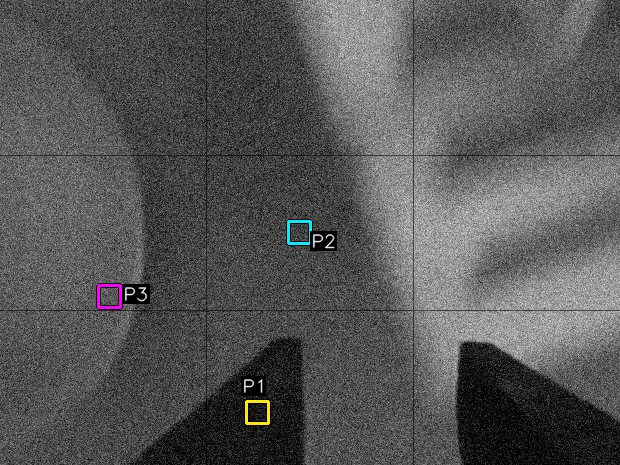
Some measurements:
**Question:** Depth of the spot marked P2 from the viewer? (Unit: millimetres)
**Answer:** 356 millimeters

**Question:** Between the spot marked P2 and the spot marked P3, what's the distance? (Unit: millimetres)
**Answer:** 89 millimeters

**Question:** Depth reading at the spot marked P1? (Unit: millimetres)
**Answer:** 81 millimeters

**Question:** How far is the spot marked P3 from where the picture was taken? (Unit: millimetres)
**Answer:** 354 millimeters

